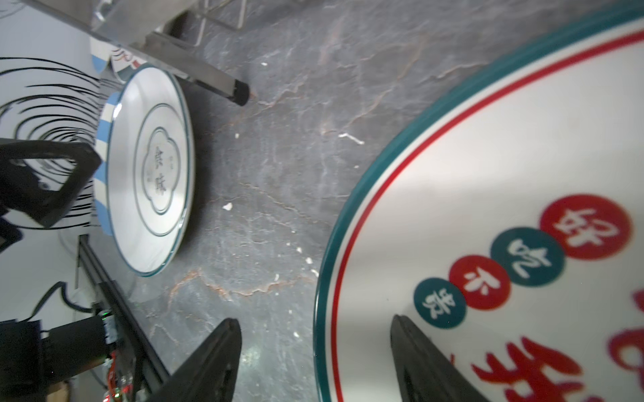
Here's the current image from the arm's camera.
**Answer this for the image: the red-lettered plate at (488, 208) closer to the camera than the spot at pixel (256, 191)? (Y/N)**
Y

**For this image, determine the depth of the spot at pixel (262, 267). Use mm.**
The spot at pixel (262, 267) is at a depth of 158 mm.

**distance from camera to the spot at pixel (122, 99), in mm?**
The camera sees the spot at pixel (122, 99) at a depth of 263 mm.

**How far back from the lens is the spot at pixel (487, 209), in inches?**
Relative to the camera, the spot at pixel (487, 209) sits at a depth of 3.1 in.

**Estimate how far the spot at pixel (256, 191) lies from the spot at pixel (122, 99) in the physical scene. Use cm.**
distance from the spot at pixel (122, 99) to the spot at pixel (256, 191) is roughly 23.4 cm

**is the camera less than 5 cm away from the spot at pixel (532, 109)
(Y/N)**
N

